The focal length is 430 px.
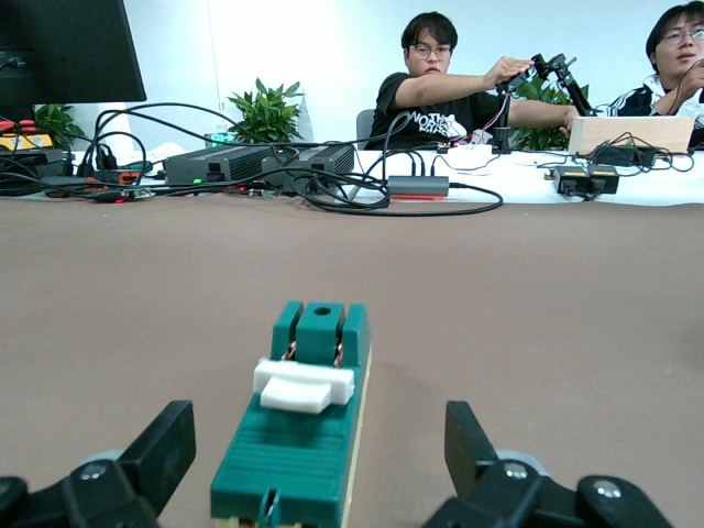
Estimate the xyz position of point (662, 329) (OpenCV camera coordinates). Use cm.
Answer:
(20.3, 4.0, 27.8)

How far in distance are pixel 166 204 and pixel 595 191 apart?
66.2cm

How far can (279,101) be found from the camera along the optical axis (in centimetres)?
353.4

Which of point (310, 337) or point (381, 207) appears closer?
point (310, 337)

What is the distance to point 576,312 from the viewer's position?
30.2cm

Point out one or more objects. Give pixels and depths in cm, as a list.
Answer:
- load switch (303,441): 15.5 cm

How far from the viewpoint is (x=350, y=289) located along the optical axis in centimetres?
34.6

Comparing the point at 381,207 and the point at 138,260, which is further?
the point at 381,207

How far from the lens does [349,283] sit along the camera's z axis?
358mm

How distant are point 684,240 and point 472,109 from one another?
55.94 inches

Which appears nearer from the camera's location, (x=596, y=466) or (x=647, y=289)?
(x=596, y=466)

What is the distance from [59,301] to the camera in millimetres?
334

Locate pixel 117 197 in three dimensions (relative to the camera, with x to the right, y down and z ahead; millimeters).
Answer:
(-372, -112, 661)

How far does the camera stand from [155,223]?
1.772 feet

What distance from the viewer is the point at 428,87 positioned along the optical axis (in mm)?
1455

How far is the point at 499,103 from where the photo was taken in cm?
116.4

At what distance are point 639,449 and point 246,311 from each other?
0.809 ft

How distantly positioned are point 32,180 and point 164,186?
9.43 inches
